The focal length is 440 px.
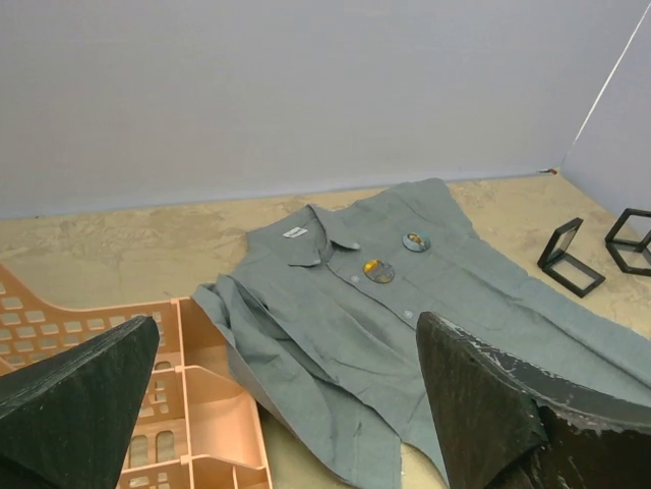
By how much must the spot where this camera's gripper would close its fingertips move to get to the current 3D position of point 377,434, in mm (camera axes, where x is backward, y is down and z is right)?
(-293, 165, 66)

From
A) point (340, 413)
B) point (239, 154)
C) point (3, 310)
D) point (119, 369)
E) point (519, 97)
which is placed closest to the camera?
point (119, 369)

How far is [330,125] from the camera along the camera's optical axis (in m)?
0.720

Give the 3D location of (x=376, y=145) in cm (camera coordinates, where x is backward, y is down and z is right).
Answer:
(-77.6, -17.5, 9.0)

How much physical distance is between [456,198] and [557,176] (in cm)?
28.6

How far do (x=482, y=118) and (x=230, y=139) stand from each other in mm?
466

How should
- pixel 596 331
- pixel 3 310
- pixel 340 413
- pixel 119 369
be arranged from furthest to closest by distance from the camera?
1. pixel 596 331
2. pixel 340 413
3. pixel 3 310
4. pixel 119 369

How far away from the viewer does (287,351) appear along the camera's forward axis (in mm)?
445

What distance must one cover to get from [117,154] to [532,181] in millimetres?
779

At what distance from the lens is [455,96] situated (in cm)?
76.4

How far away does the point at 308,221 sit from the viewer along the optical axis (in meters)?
0.701

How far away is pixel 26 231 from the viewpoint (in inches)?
23.48

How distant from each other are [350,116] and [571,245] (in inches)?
17.01

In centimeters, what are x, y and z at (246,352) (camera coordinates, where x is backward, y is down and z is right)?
(-42.8, 10.7, -7.8)

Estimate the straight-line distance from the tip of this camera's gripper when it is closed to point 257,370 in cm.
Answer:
30.2

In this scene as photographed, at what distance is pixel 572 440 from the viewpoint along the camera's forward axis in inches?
2.50

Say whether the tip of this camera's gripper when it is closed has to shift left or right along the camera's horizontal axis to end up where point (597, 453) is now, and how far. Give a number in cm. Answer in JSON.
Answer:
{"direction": "right", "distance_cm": 4.9}

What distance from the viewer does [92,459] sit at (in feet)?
0.331

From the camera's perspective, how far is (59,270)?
1.806ft

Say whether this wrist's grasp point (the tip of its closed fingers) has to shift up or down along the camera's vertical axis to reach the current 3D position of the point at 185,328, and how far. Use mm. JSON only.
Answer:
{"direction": "down", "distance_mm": 61}

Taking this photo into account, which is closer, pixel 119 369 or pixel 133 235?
pixel 119 369

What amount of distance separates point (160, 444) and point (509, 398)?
1.329ft

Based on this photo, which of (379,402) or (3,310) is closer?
(3,310)

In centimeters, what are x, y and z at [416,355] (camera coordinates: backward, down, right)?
(-50.8, 12.8, 10.5)

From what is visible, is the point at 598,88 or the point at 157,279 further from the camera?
the point at 598,88

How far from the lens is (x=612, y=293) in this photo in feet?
2.200
